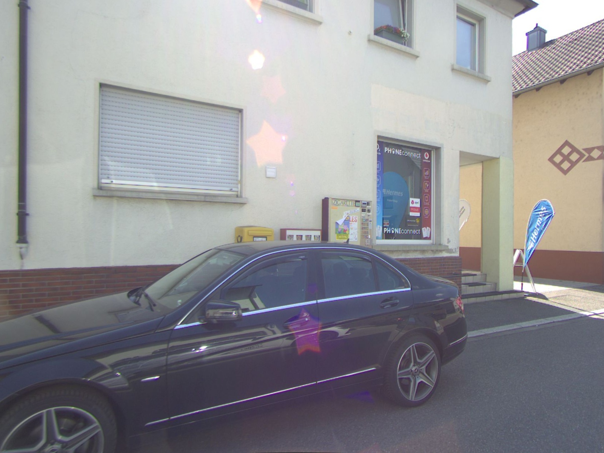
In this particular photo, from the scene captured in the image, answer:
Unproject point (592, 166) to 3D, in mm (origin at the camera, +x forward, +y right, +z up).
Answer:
(11684, 9086, 1798)

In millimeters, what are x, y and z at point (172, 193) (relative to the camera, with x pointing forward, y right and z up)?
(5232, -1824, 453)

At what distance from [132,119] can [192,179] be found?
3.61ft

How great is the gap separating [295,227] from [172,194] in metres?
1.96

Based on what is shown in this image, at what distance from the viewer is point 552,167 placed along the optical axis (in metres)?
12.6

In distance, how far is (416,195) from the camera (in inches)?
344

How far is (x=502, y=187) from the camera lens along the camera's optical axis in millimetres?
9205

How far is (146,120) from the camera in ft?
17.1

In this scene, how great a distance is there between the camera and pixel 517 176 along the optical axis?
1365 cm

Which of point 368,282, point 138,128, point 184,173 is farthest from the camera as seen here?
point 184,173

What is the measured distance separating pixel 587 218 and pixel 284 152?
10.9 metres

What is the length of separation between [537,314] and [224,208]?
20.2 feet

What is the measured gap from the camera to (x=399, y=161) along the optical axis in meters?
12.1

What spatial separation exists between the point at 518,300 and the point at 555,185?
6507 mm

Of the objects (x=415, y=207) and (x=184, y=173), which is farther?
(x=415, y=207)

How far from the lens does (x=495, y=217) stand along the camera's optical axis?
29.7ft

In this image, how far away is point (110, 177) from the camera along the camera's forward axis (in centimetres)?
498

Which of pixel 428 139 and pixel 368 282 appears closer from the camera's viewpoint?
pixel 368 282

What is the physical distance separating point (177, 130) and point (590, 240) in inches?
499

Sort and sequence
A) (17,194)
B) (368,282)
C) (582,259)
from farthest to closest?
1. (582,259)
2. (17,194)
3. (368,282)

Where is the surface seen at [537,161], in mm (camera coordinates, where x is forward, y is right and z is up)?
(13037, 8220, 2188)

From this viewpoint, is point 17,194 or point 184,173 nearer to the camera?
point 17,194

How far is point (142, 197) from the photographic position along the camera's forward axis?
508 cm
